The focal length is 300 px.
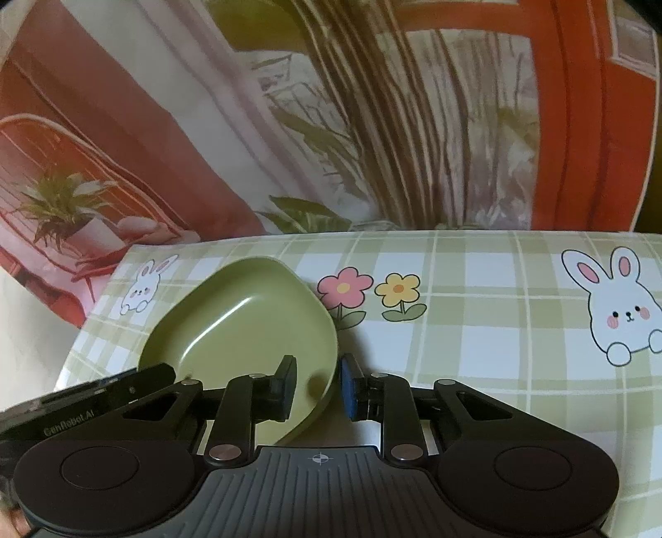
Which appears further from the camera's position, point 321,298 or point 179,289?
point 179,289

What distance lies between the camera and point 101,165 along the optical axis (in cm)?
28.3

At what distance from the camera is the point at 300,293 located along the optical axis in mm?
191

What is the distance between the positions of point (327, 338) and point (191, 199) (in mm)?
264

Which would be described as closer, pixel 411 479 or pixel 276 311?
pixel 411 479

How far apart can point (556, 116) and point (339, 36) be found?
0.153 meters

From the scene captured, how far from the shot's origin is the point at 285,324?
19.4cm

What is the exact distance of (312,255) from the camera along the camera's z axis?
0.262 meters

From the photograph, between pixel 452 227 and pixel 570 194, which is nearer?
pixel 570 194

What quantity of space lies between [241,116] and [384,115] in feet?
0.376

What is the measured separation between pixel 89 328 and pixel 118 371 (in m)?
0.142

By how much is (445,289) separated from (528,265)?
65mm

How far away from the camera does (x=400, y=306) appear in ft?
0.648

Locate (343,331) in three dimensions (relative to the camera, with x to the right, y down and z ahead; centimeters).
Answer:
(1.7, 2.9, 20.3)

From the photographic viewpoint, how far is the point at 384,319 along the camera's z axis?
0.644 feet

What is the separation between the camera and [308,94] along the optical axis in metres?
0.193

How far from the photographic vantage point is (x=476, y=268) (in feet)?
0.627

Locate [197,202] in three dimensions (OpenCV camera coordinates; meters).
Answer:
(-0.140, -0.100, 0.337)

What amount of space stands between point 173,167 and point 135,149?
5.0 cm

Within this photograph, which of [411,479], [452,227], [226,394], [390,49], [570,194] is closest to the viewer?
[411,479]

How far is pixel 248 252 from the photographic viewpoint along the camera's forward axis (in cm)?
30.4

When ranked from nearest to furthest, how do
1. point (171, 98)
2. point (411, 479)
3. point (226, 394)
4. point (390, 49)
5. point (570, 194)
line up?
point (411, 479) < point (226, 394) < point (390, 49) < point (570, 194) < point (171, 98)

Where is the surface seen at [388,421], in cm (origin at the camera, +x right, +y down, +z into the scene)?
(1.7, 3.2, 6.8)
